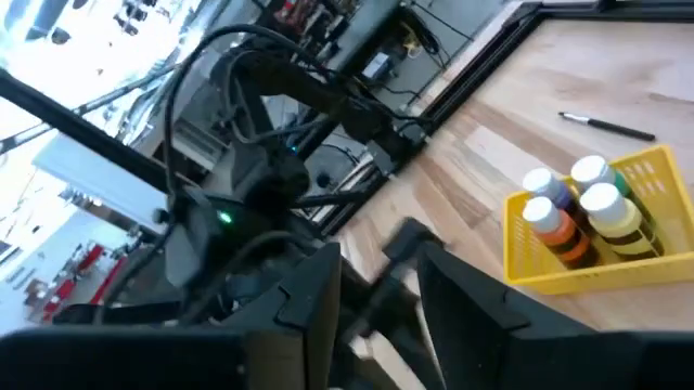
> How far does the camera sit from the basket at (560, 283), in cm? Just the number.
32.8
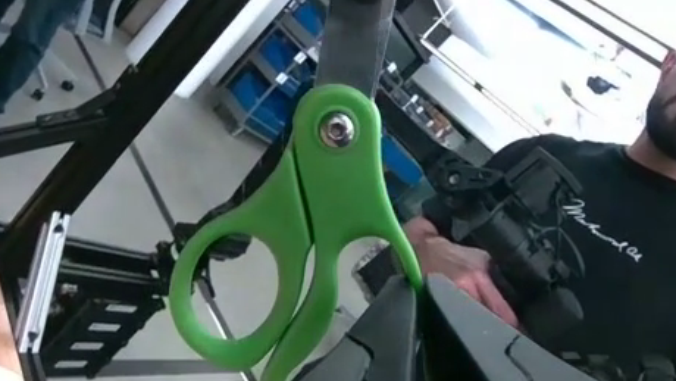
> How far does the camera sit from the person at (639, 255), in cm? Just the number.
62.7
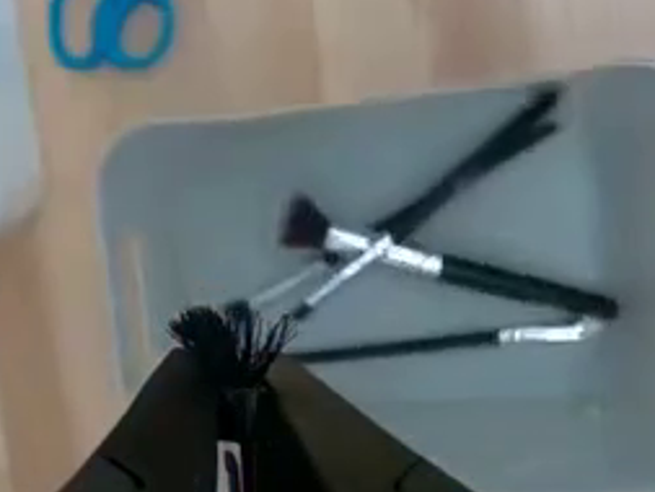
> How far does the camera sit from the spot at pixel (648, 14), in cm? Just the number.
34.7
